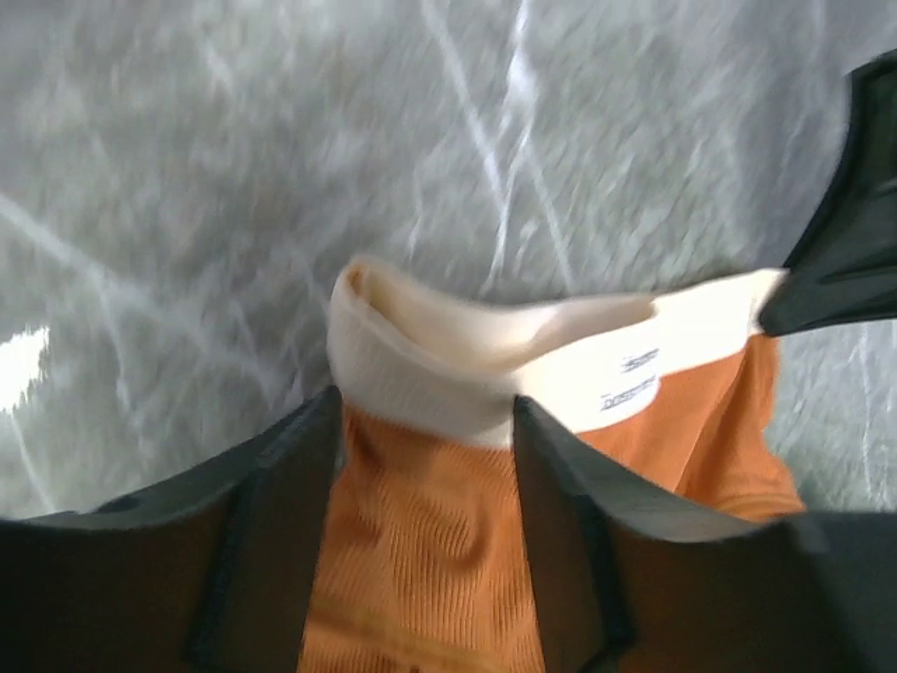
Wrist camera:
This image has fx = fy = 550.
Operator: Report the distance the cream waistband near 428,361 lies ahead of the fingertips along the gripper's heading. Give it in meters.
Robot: 0.019 m
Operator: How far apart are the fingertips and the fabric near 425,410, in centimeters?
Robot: 2.3 cm
